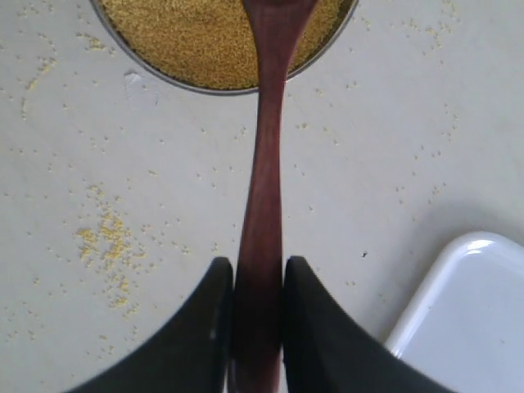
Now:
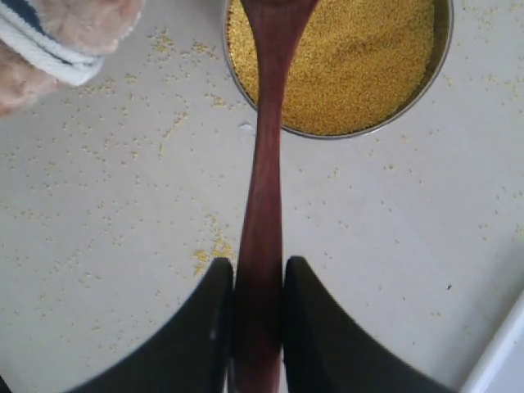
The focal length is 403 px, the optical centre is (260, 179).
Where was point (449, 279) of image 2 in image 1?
[364, 246]
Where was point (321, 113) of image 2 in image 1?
[217, 61]
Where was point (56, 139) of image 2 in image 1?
out of view
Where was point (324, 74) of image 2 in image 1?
[220, 12]
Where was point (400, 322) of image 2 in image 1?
hidden
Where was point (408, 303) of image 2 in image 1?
[322, 273]
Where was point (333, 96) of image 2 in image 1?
[232, 40]
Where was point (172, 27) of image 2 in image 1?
out of view
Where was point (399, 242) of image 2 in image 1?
[314, 210]
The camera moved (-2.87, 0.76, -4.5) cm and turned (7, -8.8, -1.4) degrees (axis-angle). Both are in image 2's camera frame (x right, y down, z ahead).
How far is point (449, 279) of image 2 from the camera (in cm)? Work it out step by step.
Match in image 1: (364, 246)
Lens distortion: small
Corrected for the turn = (364, 246) rotated by (-7, 8.8, 1.4) degrees = (435, 307)
Parallax in y = 307 - 279 = 28 px
Pixels from centre = 307 - 179 = 128 px
Depth = (focal length * move down - pixels from centre * move ahead) / parallax = (403 * 0.76 - 128 * (-4.5)) / 28 = (306.28 - (-576)) / 28 = 882.28 / 28 = 31.5 cm
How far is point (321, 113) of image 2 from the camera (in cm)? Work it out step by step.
Match in image 1: (217, 61)
Lens distortion: small
Corrected for the turn = (217, 61) rotated by (-7, 8.8, 1.4) degrees = (282, 113)
Parallax in x = 282 - 321 = -39 px
Pixels from centre = 282 - 260 = 22 px
Depth = (focal length * move right - pixels from centre * move ahead) / parallax = (403 * (-2.87) - 22 * (-4.5)) / (-39) = (-1156.61 - (-99)) / (-39) = -1057.61 / (-39) = 27.1 cm
